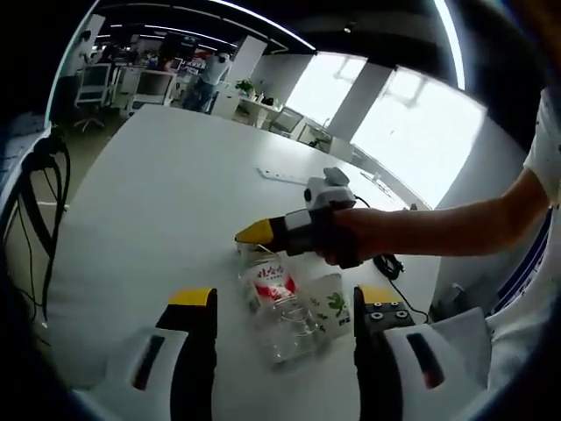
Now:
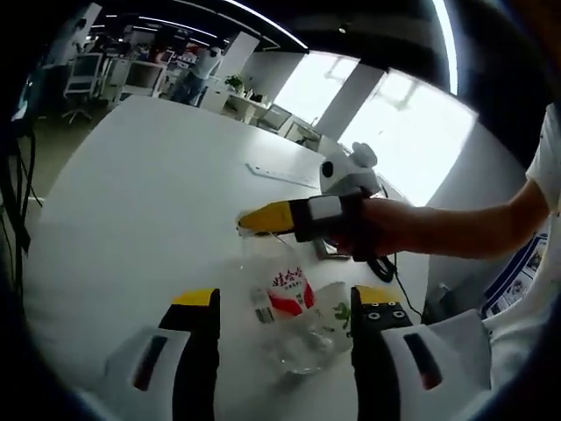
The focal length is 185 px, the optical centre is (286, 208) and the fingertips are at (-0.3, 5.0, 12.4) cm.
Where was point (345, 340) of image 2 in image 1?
[338, 328]
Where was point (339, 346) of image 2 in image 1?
[332, 334]
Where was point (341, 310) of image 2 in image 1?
[335, 300]
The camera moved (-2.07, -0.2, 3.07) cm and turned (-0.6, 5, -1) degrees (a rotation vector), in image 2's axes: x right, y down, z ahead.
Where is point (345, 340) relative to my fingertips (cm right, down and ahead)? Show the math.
In image 1: (338, 328)
Lens distortion: too large to triangulate
Depth ≈ 15.6 cm
Right of the camera ≈ 6.5 cm
Down from the camera ≈ 14.4 cm
From the fingertips = (right, down, depth) − fingertips = (6.5, 14.4, 15.6) − (-0.3, 5.0, 12.4) = (6.8, 9.4, 3.2) cm
If I closed now, would that point be between the fingertips? no
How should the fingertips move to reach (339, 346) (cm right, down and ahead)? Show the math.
In image 1: (332, 334)
Lens distortion: too large to triangulate
Depth ≈ 15.4 cm
Right of the camera ≈ 5.9 cm
Down from the camera ≈ 15.1 cm
From the fingertips = (right, down, depth) − fingertips = (5.9, 15.1, 15.4) − (-0.3, 5.0, 12.4) = (6.2, 10.1, 3.0) cm
If I closed now, would that point be between the fingertips? no
